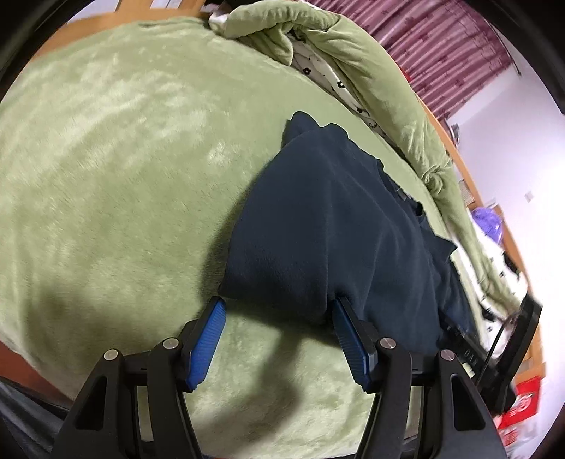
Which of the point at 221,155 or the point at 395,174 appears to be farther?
the point at 395,174

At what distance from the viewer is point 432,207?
0.628 meters

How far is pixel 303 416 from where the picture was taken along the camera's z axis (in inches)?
4.37

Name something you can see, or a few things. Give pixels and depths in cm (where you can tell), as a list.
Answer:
- green blanket (105, 169): 10.2 cm
- red box (522, 399)

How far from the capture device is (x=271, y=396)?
0.354ft

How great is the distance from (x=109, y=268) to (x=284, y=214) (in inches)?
4.10

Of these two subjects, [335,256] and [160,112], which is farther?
[160,112]

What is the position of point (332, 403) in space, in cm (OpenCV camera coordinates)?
(3.9, 11.6, 12.6)

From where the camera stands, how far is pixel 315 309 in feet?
0.373

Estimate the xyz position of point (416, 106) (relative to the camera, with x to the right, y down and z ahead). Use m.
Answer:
(0.461, -0.471, 0.509)

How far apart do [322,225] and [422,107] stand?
0.828m

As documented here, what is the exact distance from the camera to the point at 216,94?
0.707ft

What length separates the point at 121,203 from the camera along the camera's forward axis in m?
0.102

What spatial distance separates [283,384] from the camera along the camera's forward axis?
11.5 cm

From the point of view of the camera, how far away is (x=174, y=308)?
0.099 metres

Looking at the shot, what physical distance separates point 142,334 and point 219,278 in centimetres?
5.5

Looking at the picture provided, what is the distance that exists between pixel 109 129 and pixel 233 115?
13.7cm

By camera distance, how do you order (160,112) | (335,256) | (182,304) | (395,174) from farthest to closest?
(395,174)
(160,112)
(335,256)
(182,304)
